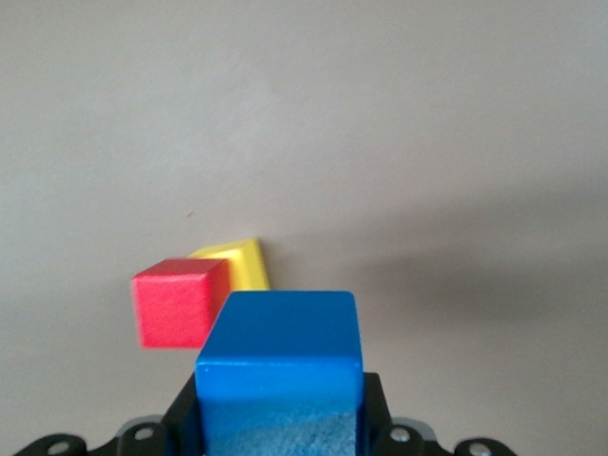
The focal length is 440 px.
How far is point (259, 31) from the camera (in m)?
0.33
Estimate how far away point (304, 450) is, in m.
0.14
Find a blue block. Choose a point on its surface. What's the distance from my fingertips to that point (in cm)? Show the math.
Where the fingertips would meet: pixel (288, 397), depth ≈ 16.4 cm
Blue block: pixel (278, 361), depth ≈ 13.4 cm
Forward = object depth - fingertip depth = 13.4 - 16.4 = -3.0 cm
Right of the fingertips ≈ -0.1 cm
Down from the fingertips ≈ -2.2 cm
Distance = √(forward² + right² + down²) = √((-3.0)² + (-0.1)² + (-2.2)²) = 3.7 cm
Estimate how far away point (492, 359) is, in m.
0.36
